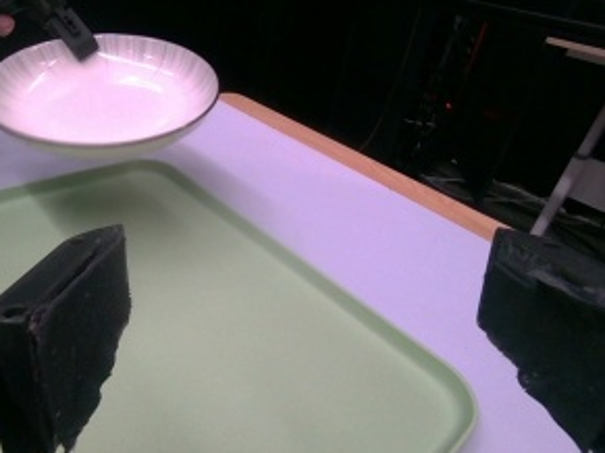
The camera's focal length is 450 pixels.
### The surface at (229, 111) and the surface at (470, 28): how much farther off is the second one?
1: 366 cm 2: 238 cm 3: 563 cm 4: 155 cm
4: 155 cm

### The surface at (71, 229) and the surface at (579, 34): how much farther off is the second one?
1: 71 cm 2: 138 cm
1: 71 cm

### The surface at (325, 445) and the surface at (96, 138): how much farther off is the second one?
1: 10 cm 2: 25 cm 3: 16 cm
1: 10 cm

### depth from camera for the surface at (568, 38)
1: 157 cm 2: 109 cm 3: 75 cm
2: 109 cm

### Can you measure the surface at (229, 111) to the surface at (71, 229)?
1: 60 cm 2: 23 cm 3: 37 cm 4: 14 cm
3: 37 cm

